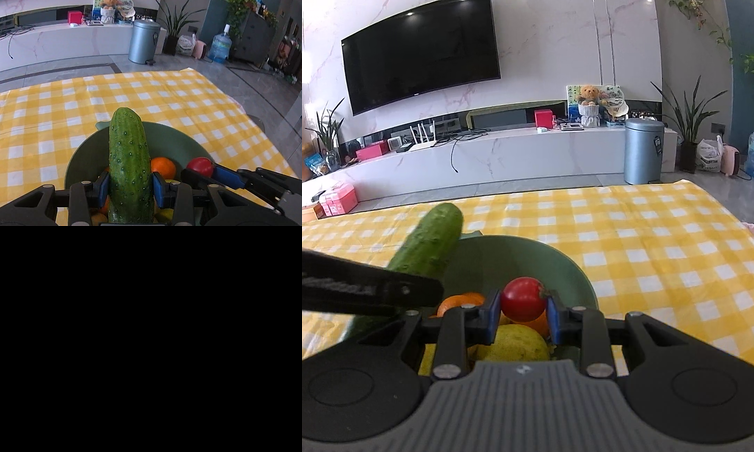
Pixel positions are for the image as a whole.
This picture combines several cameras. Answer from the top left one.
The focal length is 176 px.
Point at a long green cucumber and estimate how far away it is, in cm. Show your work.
Pixel: (128, 165)
Edges: (109, 165), (150, 165)
Apparent size = 150 - 109 = 41 px
True size ≈ 3.3 cm
Depth = focal length × true size / apparent size = 176 × 3.3 / 41 = 14.2 cm
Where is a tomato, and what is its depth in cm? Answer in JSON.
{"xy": [200, 166], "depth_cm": 17.1}
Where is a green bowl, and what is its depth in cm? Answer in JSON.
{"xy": [176, 141], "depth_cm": 26.1}
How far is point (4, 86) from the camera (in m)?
1.073
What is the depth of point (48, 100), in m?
0.385
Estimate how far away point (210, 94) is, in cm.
52.1
